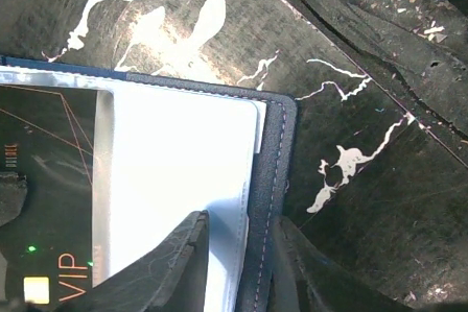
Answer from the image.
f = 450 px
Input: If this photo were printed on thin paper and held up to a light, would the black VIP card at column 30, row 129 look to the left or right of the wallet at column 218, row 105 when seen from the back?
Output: right
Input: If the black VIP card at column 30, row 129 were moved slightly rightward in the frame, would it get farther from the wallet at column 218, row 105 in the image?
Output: no
